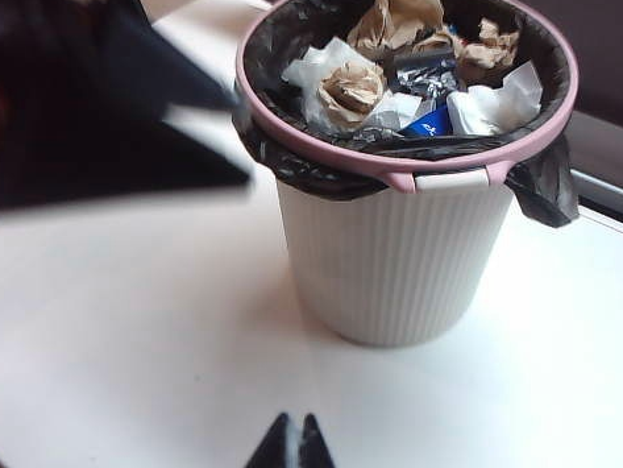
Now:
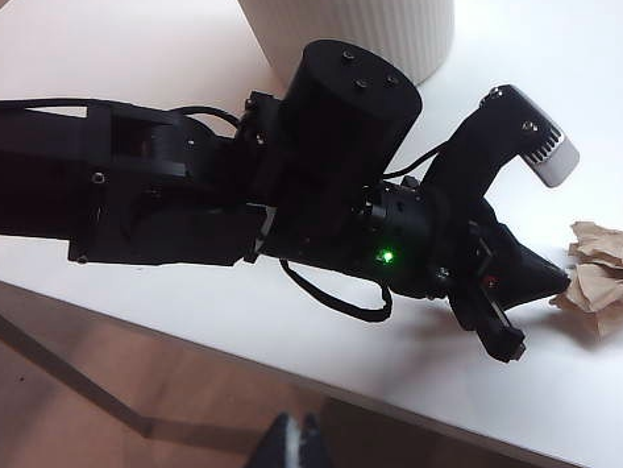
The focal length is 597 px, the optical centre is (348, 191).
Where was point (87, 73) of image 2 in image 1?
hidden
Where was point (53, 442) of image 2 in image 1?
out of view
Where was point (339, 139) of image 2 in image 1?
moved
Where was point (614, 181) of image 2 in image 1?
out of view
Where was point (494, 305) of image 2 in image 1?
out of view
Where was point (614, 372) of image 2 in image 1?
out of view
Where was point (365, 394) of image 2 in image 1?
out of view
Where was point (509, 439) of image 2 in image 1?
out of view
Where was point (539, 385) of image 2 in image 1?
out of view
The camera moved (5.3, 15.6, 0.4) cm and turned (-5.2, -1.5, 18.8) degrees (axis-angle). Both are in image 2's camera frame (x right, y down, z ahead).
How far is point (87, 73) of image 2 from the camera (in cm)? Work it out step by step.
Same point in image 1: hidden, so can't triangulate
Depth ≈ 71.4 cm
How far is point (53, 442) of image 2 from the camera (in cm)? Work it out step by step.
Same point in image 1: out of view, so can't triangulate
Depth ≈ 128.7 cm
